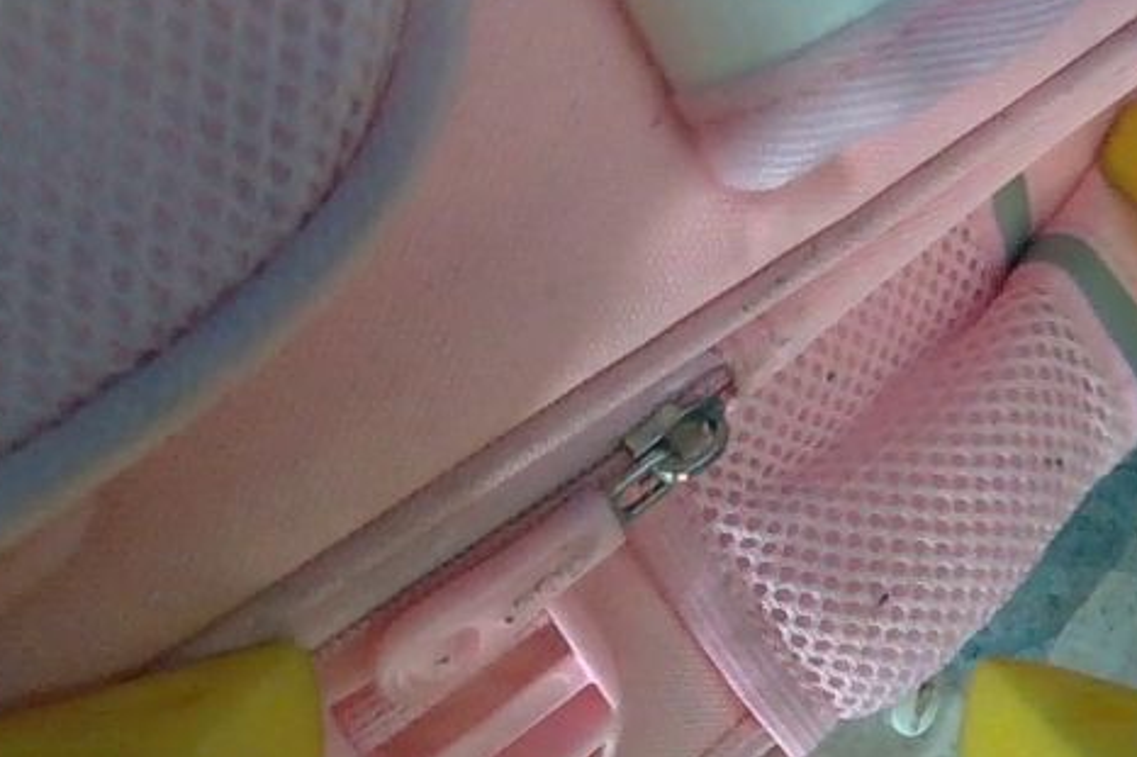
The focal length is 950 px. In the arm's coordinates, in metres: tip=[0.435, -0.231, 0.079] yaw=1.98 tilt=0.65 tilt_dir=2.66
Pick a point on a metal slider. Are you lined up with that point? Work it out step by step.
Metal slider: pixel (678, 449)
Where the gripper would land, going straight down: (559, 644)
Error right in the picture ≈ 0.012 m
Error up in the picture ≈ 0.023 m
Picture right, in the arm's axes = (cos(yaw), sin(yaw)) = (cos(1.98), sin(1.98)) = (-0.398, 0.917)
Picture up, in the arm's axes = (-sin(yaw), cos(yaw)) = (-0.917, -0.398)
Move = error right · picture right + error up · picture up = 0.012 · (-0.398, 0.917) + 0.023 · (-0.917, -0.398) = (-0.026, 0.002) m
New position = tip + move = (0.435, -0.231) + (-0.026, 0.002) = (0.409, -0.229) m
Length of the move = √((-0.026)² + 0.002²) = 0.026 m
Lined up (within 0.02 m)? 0.026 ≥ 0.02, so no
